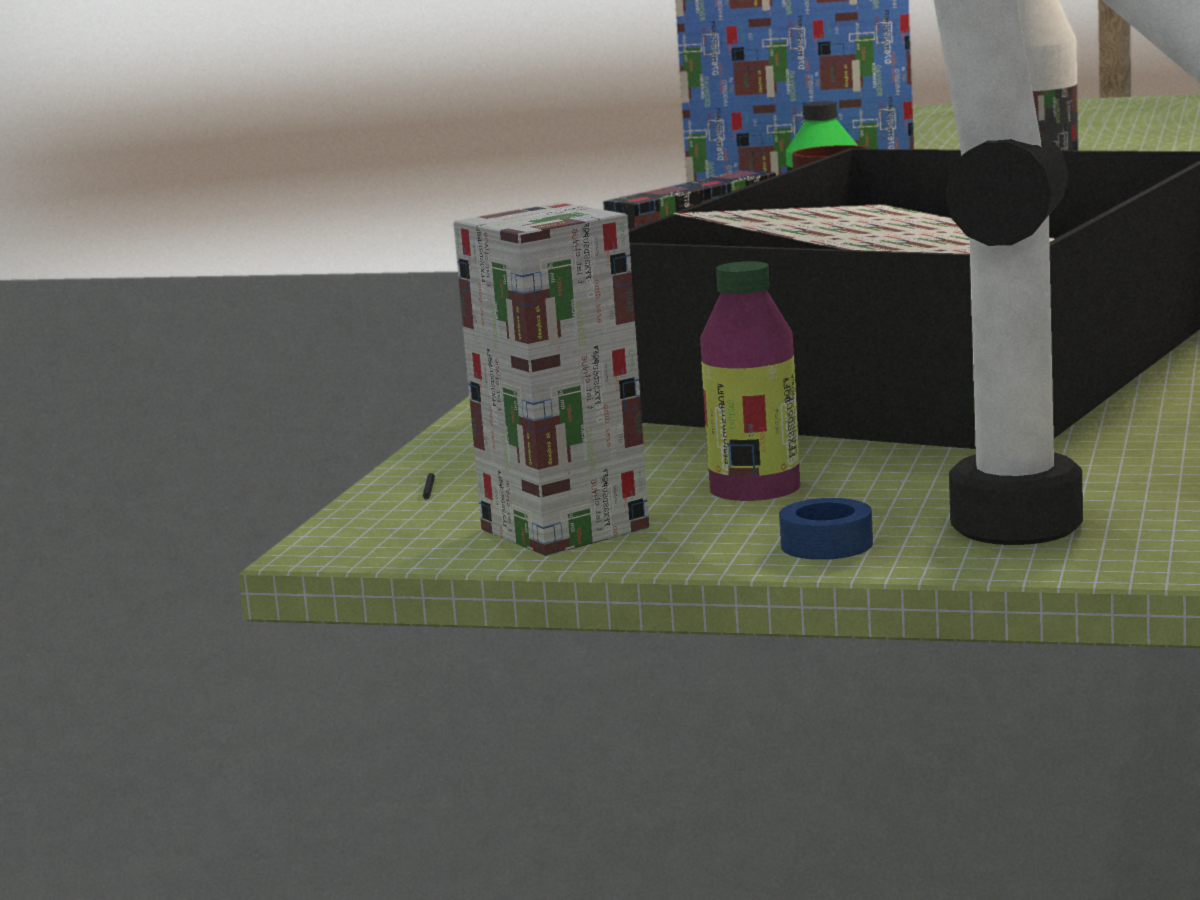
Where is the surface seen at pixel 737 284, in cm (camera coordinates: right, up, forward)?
(7.8, 9.4, 129.0)

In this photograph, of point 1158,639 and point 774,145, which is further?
point 774,145

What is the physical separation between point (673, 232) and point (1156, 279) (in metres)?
0.33

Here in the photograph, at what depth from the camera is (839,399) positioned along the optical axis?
142.1 centimetres

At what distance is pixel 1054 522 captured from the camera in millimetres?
1194

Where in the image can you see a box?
(553, 375)

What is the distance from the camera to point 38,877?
2.81 metres

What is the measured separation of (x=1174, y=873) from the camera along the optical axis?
8.511 ft

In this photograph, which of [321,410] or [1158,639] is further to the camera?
[321,410]

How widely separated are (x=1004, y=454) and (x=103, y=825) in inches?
78.97

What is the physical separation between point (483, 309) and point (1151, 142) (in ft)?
4.83

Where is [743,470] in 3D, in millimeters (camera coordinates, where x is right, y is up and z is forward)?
(83, -12, 1307)

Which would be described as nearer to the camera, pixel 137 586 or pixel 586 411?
pixel 586 411

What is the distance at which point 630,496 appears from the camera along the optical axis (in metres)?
1.26

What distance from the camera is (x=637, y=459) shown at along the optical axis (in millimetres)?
1261

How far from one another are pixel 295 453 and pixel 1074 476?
3.60m

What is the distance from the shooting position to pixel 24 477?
15.310ft

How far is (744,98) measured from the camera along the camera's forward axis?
2.08 meters
